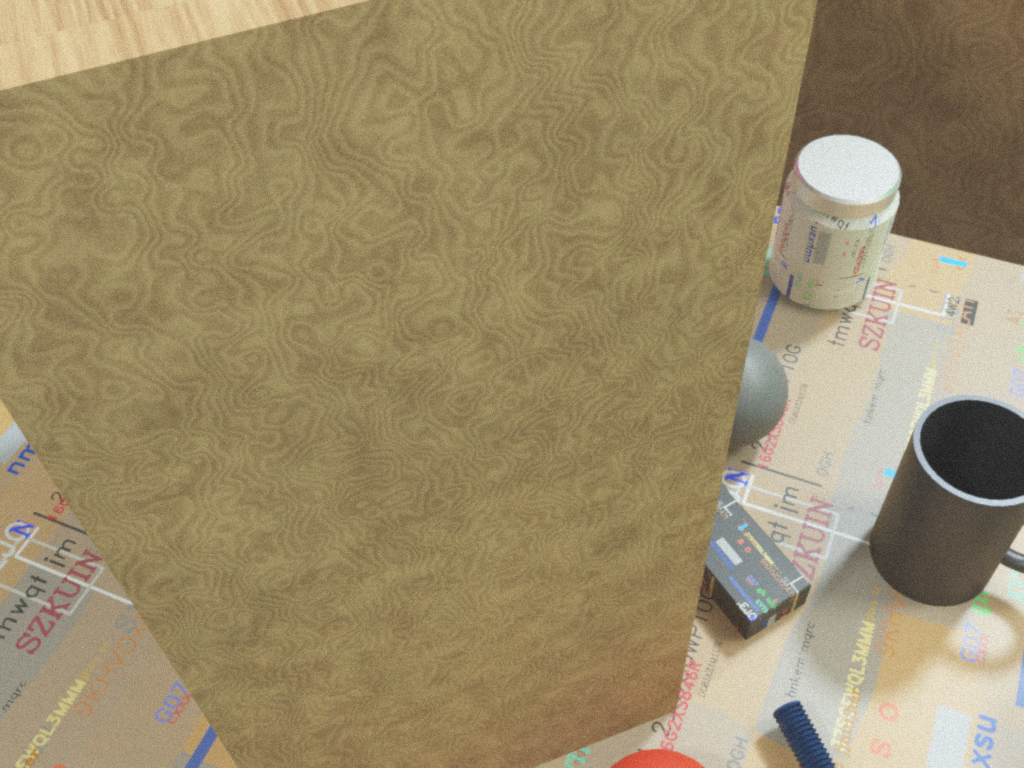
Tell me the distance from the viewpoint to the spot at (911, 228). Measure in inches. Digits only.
46.1

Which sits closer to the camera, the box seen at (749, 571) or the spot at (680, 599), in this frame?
spot at (680, 599)

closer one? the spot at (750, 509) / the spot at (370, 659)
spot at (370, 659)

